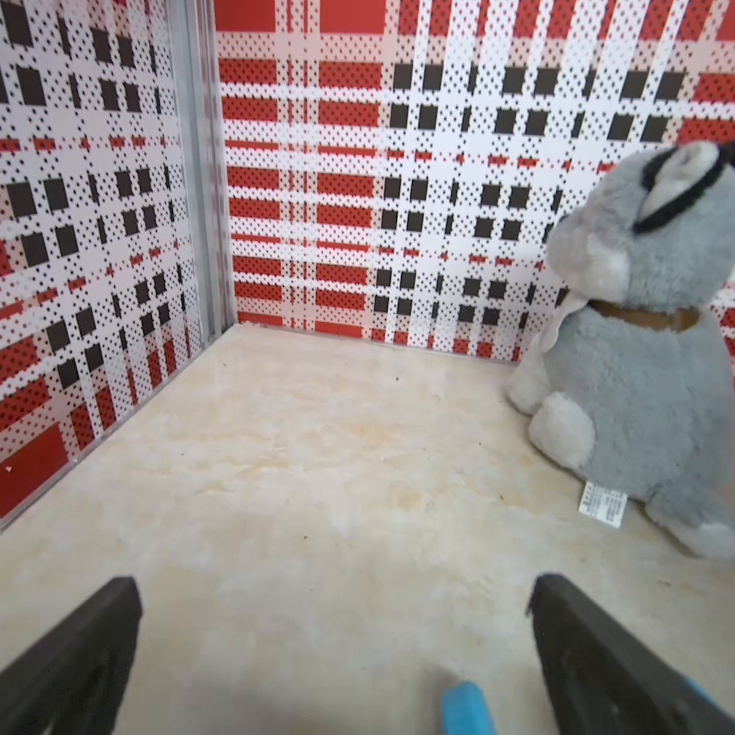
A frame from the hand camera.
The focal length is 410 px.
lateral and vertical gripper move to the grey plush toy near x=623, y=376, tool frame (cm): right 20.2, down 4.9
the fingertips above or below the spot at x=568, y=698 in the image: above
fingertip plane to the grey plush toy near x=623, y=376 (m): 0.191
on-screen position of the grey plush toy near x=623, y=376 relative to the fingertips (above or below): above
